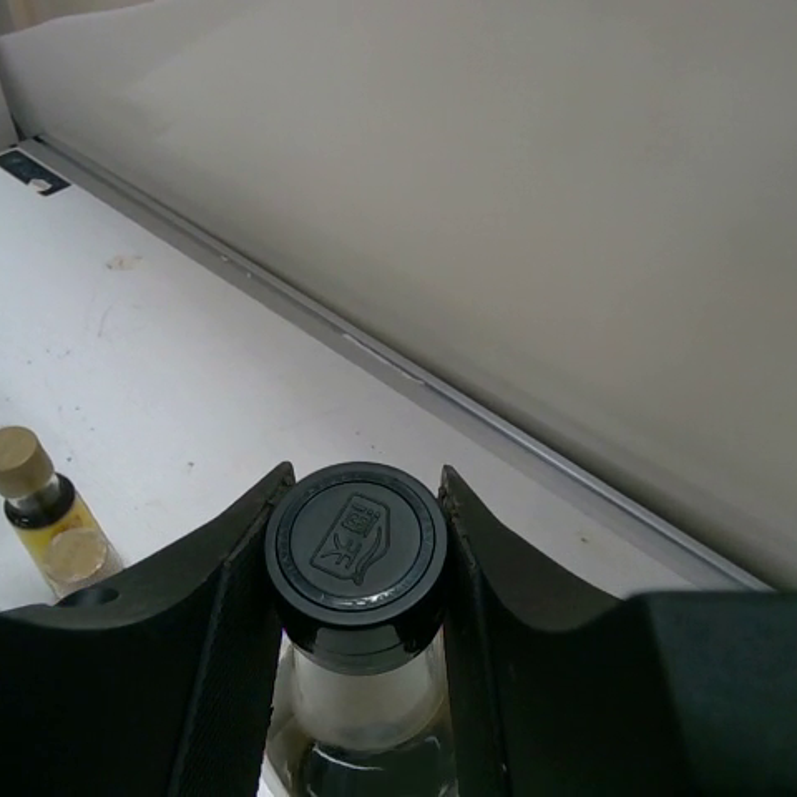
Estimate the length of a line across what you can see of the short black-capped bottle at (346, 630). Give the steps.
Actual size ≈ 2.6 cm
Edges: (286, 630), (439, 630)
Size in pixels = 439 - 286 = 153 px
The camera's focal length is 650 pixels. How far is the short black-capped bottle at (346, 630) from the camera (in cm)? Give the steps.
Depth = focal length * actual size / size in pixels = 650 * 2.6 / 153 = 11.0 cm
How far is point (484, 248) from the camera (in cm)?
48.8
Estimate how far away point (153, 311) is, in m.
0.610
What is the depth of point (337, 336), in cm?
61.9
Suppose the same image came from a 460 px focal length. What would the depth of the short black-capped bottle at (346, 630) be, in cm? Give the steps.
Depth = focal length * actual size / size in pixels = 460 * 2.6 / 153 = 7.8 cm
